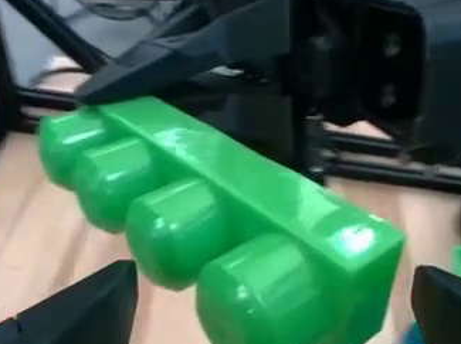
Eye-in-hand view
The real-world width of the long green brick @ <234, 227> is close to 41mm.
